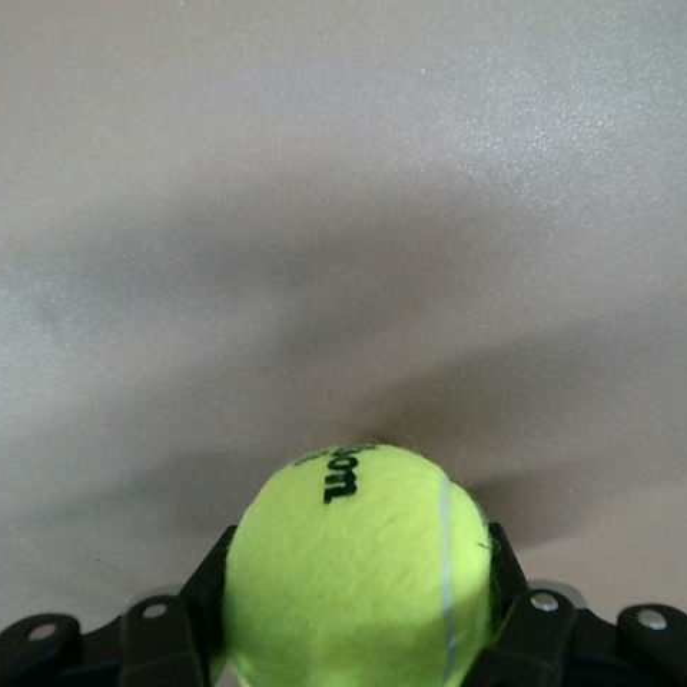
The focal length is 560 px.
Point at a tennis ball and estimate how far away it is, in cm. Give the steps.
Pixel: (358, 558)
Endpoints: (226, 565), (488, 565)
Apparent size = 488 - 226 = 262 px
Actual size ~ 5.9 cm
Distance from the camera = focal length * actual size / apparent size = 560 * 5.9 / 262 = 12.6 cm
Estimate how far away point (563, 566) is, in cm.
18.5
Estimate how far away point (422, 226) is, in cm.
15.9
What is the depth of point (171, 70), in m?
0.152
